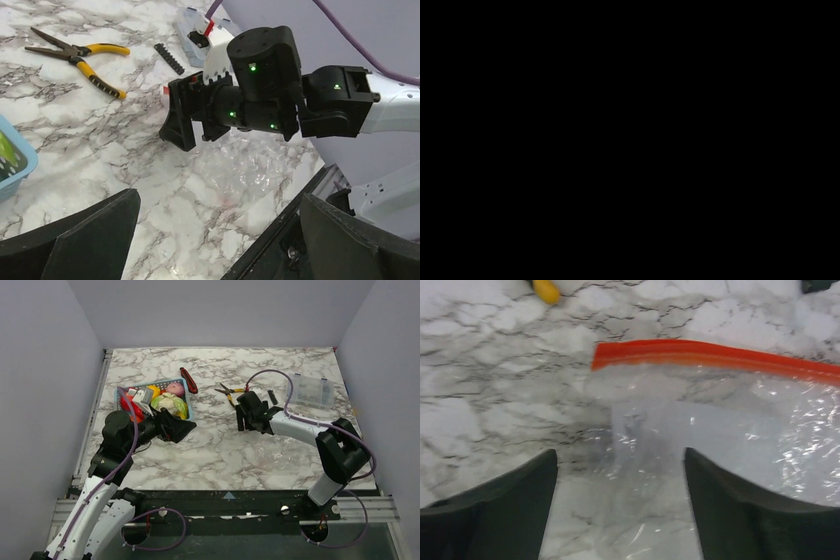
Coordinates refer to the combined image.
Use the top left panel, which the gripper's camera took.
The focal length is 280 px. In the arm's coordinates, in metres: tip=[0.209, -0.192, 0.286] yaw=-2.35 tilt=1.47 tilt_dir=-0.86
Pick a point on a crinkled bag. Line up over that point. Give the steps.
Crinkled bag: at (241, 168)
Going straight down, the gripper lands at: (87, 277)
Error right in the picture ≈ 0.246 m
Error up in the picture ≈ 0.246 m
Picture right, in the arm's axes = (cos(yaw), sin(yaw)) = (cos(-2.35), sin(-2.35)) = (-0.703, -0.711)
Picture up, in the arm's axes = (-sin(yaw), cos(yaw)) = (0.711, -0.703)
Move = error right × picture right + error up × picture up = 0.246 × (-0.703, -0.711) + 0.246 × (0.711, -0.703) = (0.002, -0.348) m
Target = tip + move = (0.209, -0.192) + (0.002, -0.348) = (0.211, -0.540) m
Distance to move = √(0.002² + (-0.348)²) = 0.348 m
Lined up to begin with (within 0.02 m)? 0.348 ≥ 0.02, so no
